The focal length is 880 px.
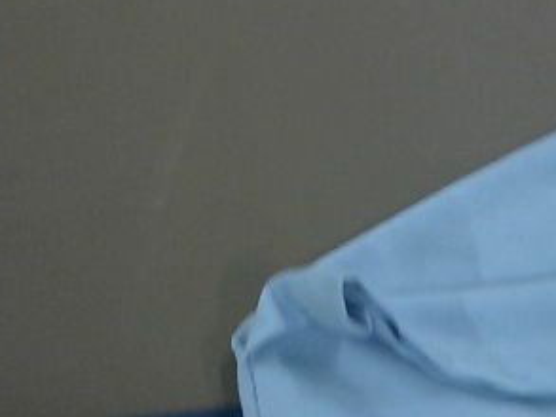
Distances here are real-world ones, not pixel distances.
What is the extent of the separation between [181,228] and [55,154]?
53 millimetres

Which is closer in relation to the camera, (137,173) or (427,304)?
(427,304)

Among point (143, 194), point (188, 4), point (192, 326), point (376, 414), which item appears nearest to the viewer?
point (376, 414)

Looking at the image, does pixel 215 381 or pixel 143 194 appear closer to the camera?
pixel 215 381

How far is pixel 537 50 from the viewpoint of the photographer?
329 millimetres

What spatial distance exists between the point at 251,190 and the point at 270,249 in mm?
23

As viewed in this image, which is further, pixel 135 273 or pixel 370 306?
pixel 135 273

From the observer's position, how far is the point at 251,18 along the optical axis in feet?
1.122

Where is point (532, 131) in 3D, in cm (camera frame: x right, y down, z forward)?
(9.1, -2.8, 31.4)

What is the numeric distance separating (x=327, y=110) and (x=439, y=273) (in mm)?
75

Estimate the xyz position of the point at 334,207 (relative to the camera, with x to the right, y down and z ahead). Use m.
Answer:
(0.020, 0.000, 0.305)

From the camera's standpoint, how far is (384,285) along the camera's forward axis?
0.934ft

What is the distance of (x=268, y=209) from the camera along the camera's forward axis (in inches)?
12.06

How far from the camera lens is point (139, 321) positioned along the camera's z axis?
29.1 centimetres

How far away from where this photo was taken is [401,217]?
0.298 m

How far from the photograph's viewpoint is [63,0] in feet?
1.147

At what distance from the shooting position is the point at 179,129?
322mm

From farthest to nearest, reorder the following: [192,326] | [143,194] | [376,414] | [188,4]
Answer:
[188,4] → [143,194] → [192,326] → [376,414]

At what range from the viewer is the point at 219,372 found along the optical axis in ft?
0.925

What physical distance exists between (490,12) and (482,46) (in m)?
0.016

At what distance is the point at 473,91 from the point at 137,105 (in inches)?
4.76

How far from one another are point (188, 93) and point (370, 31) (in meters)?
0.072

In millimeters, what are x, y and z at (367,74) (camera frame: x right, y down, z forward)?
(33, -49, 328)
